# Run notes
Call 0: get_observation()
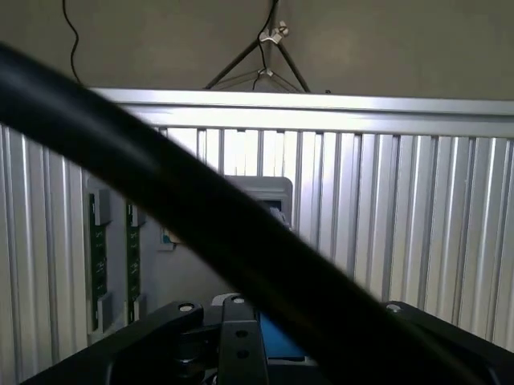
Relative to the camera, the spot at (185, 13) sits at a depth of 44.7 inches.
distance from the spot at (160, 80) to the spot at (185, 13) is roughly 10.4 inches
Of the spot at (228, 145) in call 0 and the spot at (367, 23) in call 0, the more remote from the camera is the spot at (367, 23) in call 0.
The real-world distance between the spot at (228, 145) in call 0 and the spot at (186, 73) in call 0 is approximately 36.9 inches.
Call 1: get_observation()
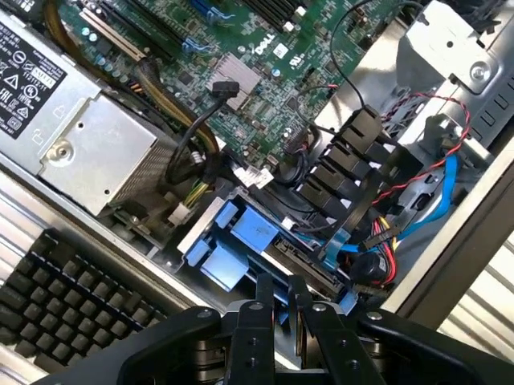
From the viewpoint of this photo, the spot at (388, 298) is 8.3 inches away.
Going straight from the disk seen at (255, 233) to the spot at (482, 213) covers 6.1 inches.
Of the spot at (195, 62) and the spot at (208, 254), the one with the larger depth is the spot at (195, 62).
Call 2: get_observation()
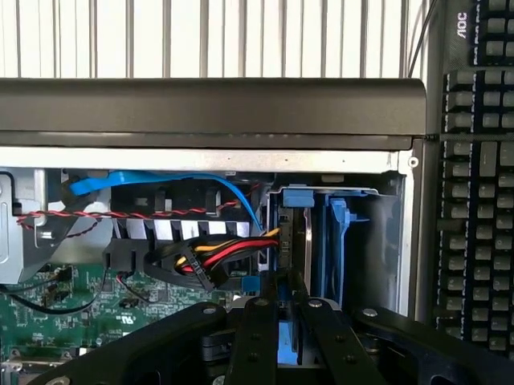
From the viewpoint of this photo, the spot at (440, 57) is 11.9 inches away.
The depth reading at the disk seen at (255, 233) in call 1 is 8.4 inches.
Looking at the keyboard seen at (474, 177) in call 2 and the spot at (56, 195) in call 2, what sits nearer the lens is the spot at (56, 195) in call 2.
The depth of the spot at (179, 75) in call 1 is 13.2 inches.
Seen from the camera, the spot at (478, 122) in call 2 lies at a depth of 11.2 inches.
